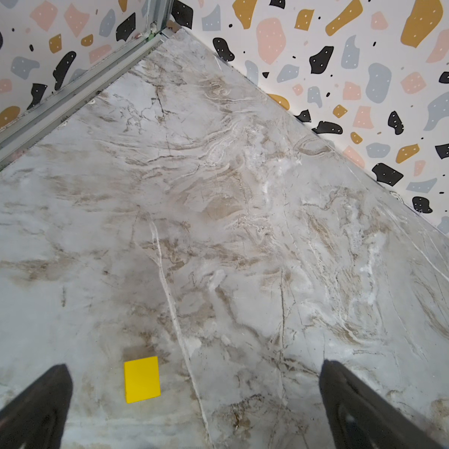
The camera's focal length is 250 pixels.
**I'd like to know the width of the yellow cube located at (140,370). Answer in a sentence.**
The real-world width of the yellow cube located at (140,370) is close to 29 millimeters.

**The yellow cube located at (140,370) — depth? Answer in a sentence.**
The camera is separated from the yellow cube located at (140,370) by 225 millimeters.

